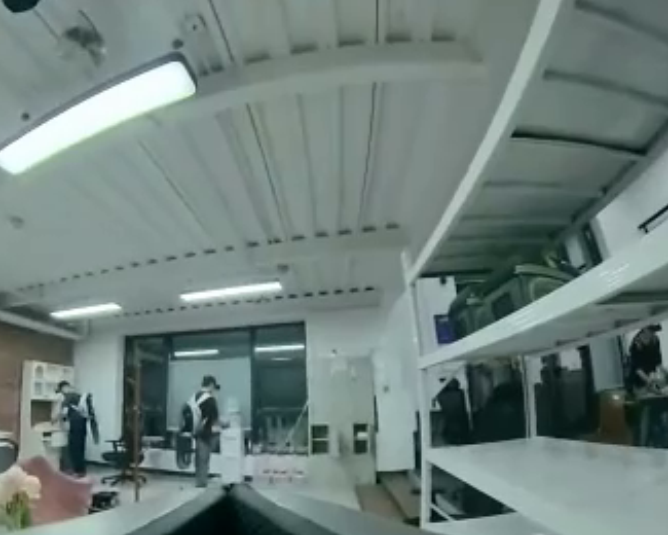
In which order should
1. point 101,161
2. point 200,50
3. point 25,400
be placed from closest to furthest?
point 200,50 → point 101,161 → point 25,400

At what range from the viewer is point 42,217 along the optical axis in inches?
80.87

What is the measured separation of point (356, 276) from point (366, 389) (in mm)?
1566

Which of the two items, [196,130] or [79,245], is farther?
[79,245]

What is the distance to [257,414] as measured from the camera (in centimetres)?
423.5

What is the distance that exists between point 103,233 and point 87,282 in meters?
1.209

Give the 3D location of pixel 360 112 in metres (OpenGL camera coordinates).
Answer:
(0.199, 0.966, -1.989)

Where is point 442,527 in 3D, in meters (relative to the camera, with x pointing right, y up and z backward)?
(0.590, -1.130, -1.171)

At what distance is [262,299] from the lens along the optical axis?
15.760ft

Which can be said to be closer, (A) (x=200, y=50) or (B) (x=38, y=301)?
(A) (x=200, y=50)

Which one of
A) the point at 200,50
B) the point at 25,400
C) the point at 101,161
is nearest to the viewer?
the point at 200,50

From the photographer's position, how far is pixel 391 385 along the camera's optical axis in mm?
4191

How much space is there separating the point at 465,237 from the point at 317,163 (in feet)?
4.501

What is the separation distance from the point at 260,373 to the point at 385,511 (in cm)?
268.7

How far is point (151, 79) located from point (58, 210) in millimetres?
1933

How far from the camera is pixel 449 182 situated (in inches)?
107.33

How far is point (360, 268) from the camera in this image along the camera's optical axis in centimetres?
428.9

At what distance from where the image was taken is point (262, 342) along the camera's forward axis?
15.476ft

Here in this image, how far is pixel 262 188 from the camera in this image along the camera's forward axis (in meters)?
2.494

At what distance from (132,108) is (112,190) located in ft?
4.168

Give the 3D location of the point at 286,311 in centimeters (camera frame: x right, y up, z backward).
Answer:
(-71.4, -67.7, -481.3)

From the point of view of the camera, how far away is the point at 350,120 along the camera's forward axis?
203.8cm

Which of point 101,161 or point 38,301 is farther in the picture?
point 38,301
